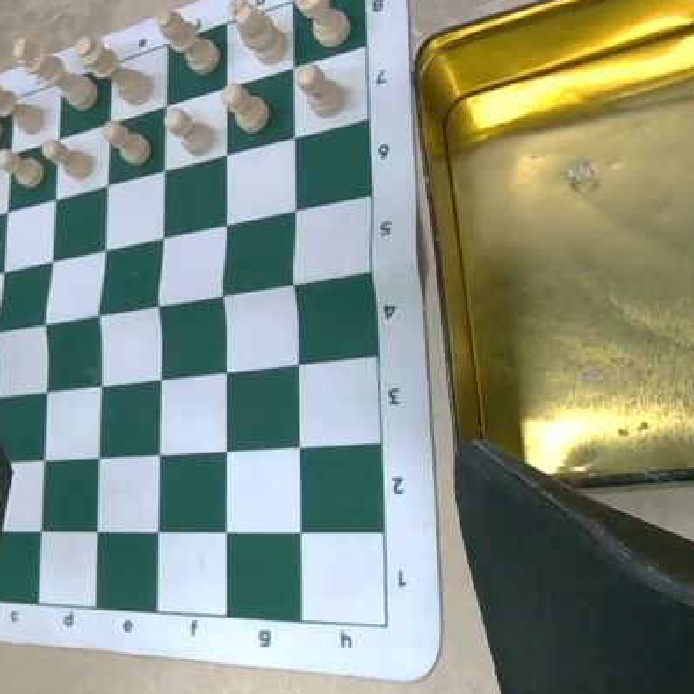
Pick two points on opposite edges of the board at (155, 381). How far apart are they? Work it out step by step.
Actual span ≈ 33.3 cm
Edge pixels: (137, 26), (170, 656)
Span in pixels = √((170 − 137)² + (656 − 26)²) = 631 px
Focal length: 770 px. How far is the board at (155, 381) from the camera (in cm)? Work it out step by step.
Depth = focal length × actual span / span in pixels = 770 × 33.3 / 631 = 40.6 cm
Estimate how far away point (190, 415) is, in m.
0.37
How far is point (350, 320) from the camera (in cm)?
33.5
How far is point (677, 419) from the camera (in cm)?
26.8
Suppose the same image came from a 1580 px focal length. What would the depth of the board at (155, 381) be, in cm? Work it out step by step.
Depth = focal length × actual span / span in pixels = 1580 × 33.3 / 631 = 83.4 cm
